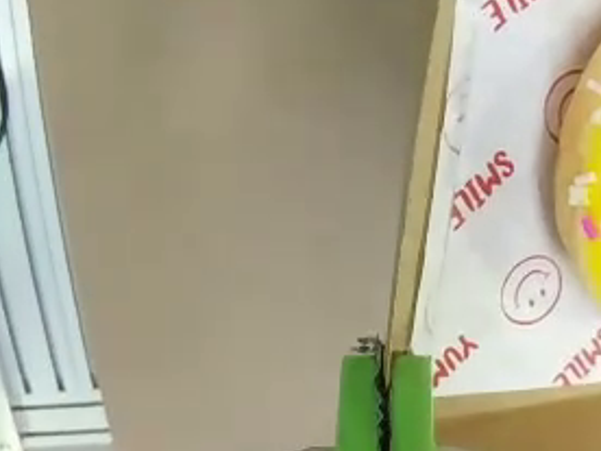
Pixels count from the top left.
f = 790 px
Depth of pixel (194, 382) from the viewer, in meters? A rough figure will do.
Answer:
0.47m.
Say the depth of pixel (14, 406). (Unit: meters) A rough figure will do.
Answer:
0.64m.
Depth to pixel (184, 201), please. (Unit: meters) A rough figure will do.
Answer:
0.42m.
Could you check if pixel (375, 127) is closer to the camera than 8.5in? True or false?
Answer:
False.
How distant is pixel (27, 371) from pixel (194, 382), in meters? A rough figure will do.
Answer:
0.22m.
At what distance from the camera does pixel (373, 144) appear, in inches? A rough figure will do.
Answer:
17in.
